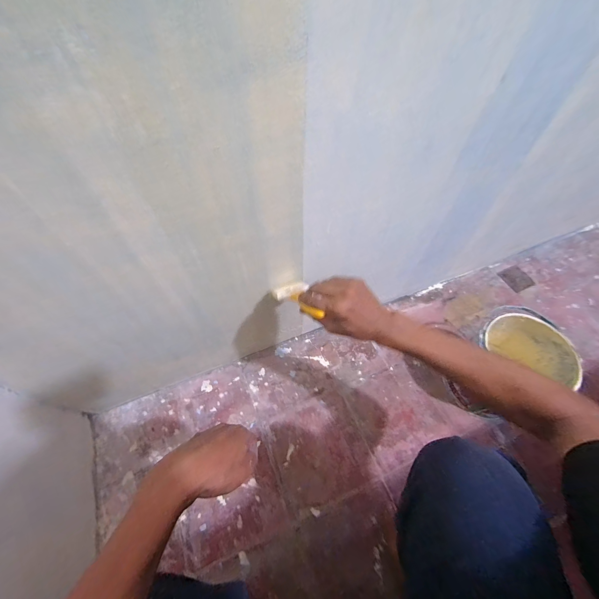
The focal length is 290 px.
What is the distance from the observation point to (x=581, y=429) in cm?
30.9

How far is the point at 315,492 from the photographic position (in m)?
0.59

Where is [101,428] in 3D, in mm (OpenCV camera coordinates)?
(-436, 284, 641)

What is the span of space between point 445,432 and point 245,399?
0.46m

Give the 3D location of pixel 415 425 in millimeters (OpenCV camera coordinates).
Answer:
(261, 285, 656)

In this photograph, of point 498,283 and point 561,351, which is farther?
point 498,283

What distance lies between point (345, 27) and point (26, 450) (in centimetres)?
71.7

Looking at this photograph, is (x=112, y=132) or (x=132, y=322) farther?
(x=132, y=322)

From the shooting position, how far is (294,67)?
273 mm

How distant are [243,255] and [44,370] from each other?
371mm

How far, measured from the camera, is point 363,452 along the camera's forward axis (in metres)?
0.63

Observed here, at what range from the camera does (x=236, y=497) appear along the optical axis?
0.58m

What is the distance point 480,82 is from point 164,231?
43.6 cm

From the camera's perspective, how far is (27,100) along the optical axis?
21.9 cm

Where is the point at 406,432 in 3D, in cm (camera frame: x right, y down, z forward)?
(23.8, 29.5, 64.6)

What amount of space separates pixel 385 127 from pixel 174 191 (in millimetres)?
268

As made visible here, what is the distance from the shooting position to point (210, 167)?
0.32 m

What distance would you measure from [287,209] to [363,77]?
17.0 centimetres

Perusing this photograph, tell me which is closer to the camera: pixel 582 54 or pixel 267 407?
pixel 582 54

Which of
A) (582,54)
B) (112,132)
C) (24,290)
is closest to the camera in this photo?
(112,132)

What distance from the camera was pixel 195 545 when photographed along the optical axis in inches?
21.16

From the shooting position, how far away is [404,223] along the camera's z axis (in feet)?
1.81

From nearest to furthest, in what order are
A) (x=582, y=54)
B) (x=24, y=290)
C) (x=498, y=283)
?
1. (x=24, y=290)
2. (x=582, y=54)
3. (x=498, y=283)
